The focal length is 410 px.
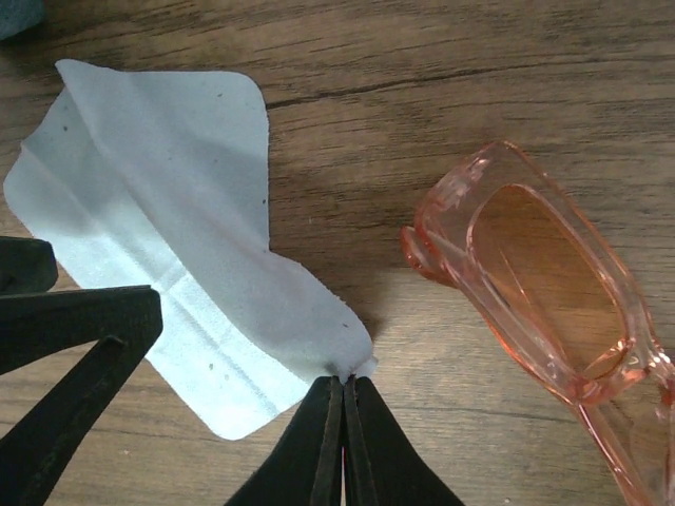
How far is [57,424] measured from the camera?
3.55 inches

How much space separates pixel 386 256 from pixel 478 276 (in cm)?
4.2

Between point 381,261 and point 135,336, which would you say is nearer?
point 135,336

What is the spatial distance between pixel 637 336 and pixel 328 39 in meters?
0.116

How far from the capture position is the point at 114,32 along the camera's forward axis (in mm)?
129

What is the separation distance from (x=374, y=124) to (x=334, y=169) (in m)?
0.017

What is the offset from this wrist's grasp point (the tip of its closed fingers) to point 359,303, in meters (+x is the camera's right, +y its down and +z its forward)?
(0.006, -0.018, 0.039)

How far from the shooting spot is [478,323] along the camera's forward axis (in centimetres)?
12.7

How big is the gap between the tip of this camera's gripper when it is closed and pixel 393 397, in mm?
52

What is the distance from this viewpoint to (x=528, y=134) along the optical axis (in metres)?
0.109

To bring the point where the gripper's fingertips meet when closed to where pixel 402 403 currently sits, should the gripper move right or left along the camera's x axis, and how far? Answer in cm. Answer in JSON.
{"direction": "right", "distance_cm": 2.1}

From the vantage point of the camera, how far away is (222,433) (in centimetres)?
16.4

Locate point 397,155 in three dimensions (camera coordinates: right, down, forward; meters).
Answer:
(0.018, -0.028, 0.119)

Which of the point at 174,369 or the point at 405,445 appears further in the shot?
the point at 174,369

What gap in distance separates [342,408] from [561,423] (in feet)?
0.291

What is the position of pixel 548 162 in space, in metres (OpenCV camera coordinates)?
(0.058, -0.024, 0.110)

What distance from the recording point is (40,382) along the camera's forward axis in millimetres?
181

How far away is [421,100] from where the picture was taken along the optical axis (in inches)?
4.48

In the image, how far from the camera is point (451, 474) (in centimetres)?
14.4

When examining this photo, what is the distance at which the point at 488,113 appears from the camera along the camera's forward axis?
0.111 metres

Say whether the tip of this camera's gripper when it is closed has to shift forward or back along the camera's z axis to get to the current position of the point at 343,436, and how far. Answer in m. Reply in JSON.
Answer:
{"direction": "back", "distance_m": 0.020}

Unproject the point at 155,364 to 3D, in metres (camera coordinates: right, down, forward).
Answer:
(-0.071, 0.044, 0.162)

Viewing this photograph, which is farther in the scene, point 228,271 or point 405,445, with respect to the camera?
point 228,271

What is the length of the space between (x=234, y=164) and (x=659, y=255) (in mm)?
125

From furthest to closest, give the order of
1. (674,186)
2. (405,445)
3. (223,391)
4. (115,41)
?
(223,391) > (115,41) > (674,186) > (405,445)

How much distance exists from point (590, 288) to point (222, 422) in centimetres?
13.9

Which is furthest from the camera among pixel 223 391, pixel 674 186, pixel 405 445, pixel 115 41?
pixel 223 391
